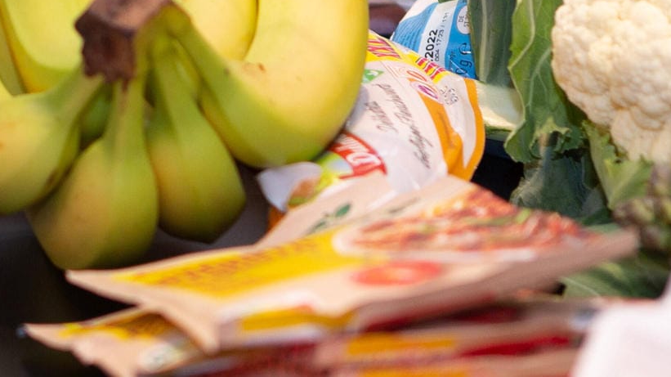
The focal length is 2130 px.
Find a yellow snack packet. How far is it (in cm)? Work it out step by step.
Position in the image: (364, 269)
Opposite edges: (68, 279), (632, 236)
Apparent size = sqrt((632 - 68)**2 + (279 - 236)**2) = 566 px
Real size ~ 16.8 cm
Depth = focal length * real size / apparent size = 2130 * 16.8 / 566 = 63.2 cm
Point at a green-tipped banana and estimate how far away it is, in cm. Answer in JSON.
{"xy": [290, 2], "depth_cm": 73.9}
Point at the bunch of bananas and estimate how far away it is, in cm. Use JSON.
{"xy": [190, 60], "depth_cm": 69.2}
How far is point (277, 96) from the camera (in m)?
0.71
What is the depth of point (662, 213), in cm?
66.9
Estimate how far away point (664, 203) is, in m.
0.67
